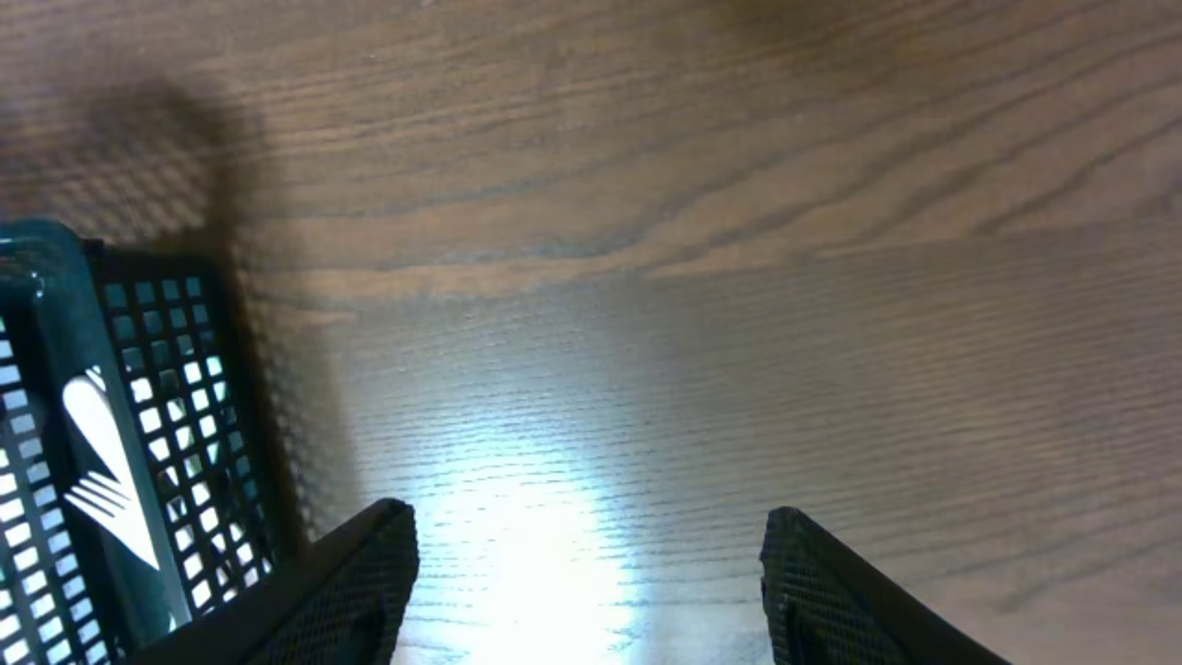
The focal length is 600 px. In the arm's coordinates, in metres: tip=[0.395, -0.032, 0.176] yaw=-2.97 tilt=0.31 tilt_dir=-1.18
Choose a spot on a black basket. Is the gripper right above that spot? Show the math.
Black basket: pixel (141, 340)
Where the gripper would land: (616, 355)
Offset right in the image ≈ -0.181 m
Offset up in the image ≈ 0.013 m
Image right, in the arm's axes = (cos(yaw), sin(yaw)) = (cos(-2.97), sin(-2.97)) = (-0.985, -0.171)
Image up, in the arm's axes = (-sin(yaw), cos(yaw)) = (0.171, -0.985)
Move = offset right × image right + offset up × image up = -0.181 × (-0.985, -0.171) + 0.013 × (0.171, -0.985) = (0.181, 0.018) m
New position = tip + move = (0.395, -0.032) + (0.181, 0.018) = (0.576, -0.014) m
Length of the move = √(0.181² + 0.018²) = 0.182 m
Lined up (within 0.02 m)? 0.182 ≥ 0.02, so no
